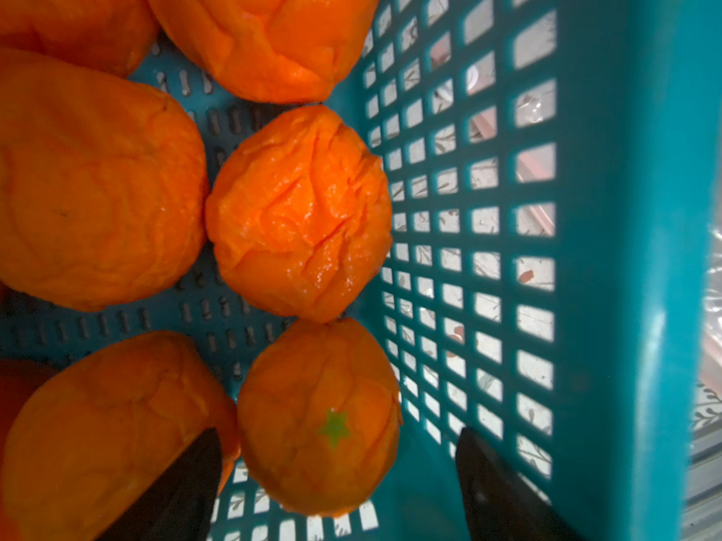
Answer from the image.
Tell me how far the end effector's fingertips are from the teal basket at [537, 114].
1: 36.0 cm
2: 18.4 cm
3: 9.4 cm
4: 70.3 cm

3

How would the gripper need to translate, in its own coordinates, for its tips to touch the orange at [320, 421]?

Left by 0.5 cm, up by 1.3 cm and back by 0.3 cm

